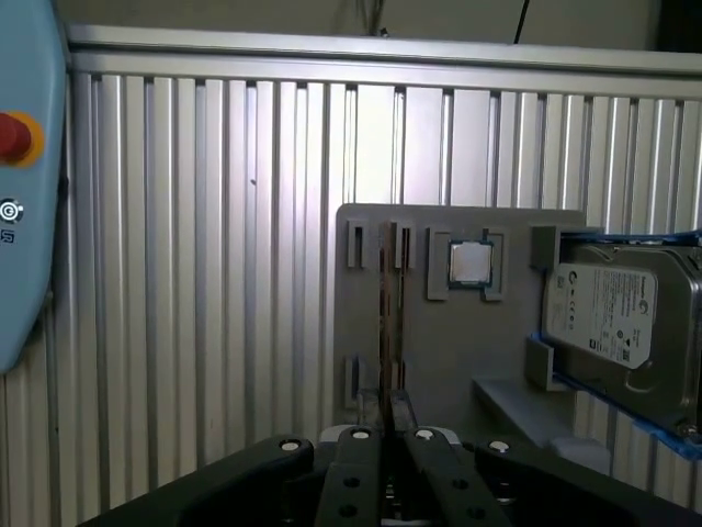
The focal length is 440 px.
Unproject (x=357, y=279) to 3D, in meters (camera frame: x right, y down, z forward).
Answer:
(0.004, 0.009, 0.347)

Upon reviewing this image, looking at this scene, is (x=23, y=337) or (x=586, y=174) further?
(x=586, y=174)

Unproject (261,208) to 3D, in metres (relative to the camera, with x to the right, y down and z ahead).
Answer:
(-0.072, -0.048, 0.346)

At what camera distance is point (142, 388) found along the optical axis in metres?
0.35

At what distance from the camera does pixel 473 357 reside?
1.166 feet

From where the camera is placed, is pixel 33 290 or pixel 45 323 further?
pixel 45 323

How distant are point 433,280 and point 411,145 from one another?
11.0cm

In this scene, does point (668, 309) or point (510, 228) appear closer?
point (668, 309)

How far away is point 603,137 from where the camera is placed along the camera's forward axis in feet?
1.16

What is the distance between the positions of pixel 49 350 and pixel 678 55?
56.6 cm

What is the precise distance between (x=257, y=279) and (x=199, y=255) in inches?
1.97

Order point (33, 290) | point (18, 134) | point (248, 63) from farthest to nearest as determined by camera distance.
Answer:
point (248, 63), point (33, 290), point (18, 134)

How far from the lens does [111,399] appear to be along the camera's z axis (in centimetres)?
34.9

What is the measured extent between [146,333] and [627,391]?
13.50 inches

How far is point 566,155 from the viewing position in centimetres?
35.5

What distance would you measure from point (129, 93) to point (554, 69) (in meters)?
0.34

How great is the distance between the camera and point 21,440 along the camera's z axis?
34.9cm

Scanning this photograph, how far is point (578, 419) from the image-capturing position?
1.220 feet

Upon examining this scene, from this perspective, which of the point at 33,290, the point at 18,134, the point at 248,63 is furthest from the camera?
the point at 248,63

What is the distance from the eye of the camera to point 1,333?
30.5cm

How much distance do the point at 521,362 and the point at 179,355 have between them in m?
0.28

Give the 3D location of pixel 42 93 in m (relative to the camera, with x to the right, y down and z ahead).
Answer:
(-0.216, -0.121, 0.299)

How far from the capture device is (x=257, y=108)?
0.34m
